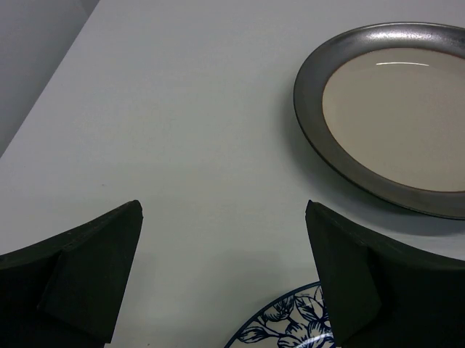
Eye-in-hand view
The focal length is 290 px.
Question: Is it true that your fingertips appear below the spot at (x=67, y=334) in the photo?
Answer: no

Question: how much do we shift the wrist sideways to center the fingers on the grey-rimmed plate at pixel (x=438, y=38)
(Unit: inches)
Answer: 8.5 inches right

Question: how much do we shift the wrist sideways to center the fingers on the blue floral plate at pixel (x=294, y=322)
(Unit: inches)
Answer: 1.7 inches right

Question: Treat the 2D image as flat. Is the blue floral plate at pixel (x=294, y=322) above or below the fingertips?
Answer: below

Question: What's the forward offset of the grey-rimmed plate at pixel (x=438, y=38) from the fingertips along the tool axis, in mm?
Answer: 207 millimetres

